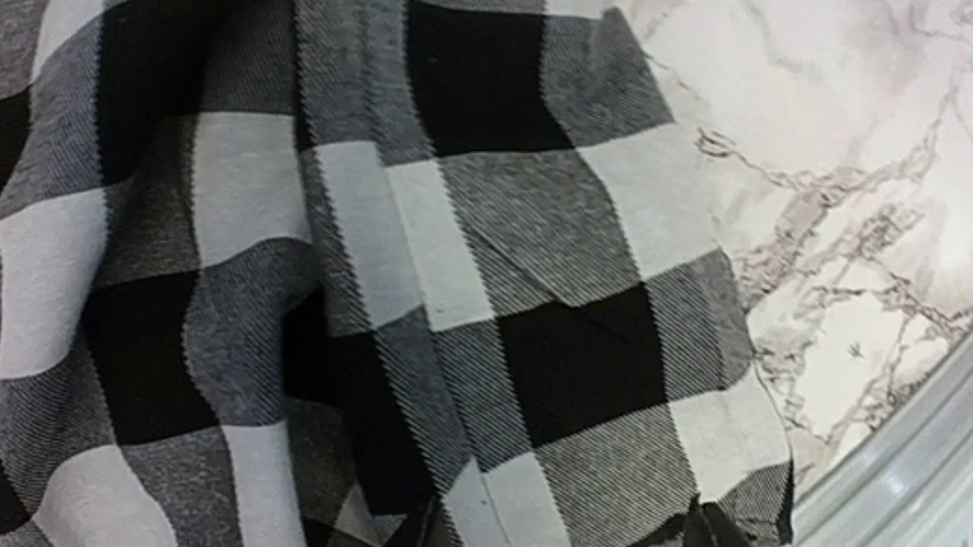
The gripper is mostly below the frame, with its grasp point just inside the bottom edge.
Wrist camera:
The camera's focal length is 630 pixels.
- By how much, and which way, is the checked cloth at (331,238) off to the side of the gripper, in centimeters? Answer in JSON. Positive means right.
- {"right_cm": -4.6}
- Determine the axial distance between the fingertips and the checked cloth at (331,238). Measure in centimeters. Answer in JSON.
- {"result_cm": 4.2}
